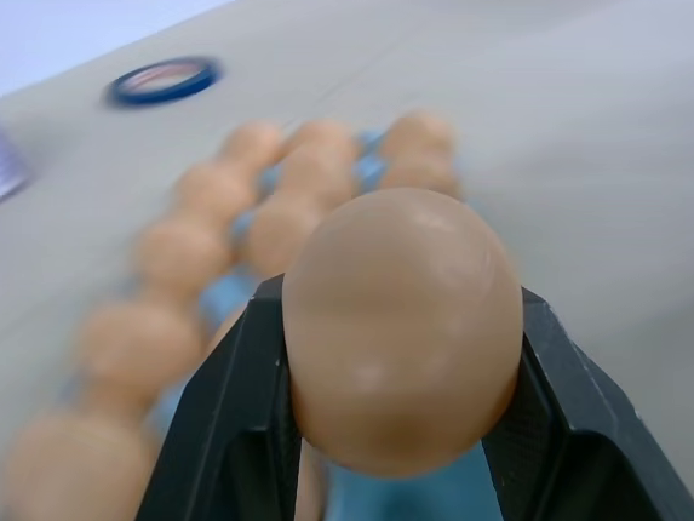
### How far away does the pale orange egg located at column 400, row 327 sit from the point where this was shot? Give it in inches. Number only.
2.6

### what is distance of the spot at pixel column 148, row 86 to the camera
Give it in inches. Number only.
19.1

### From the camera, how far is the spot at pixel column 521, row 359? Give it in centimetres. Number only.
7.0

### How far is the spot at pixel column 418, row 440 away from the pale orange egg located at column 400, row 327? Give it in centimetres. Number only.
1.6

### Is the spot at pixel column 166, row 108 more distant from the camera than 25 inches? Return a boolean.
false

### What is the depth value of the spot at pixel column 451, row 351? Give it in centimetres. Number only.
6.5

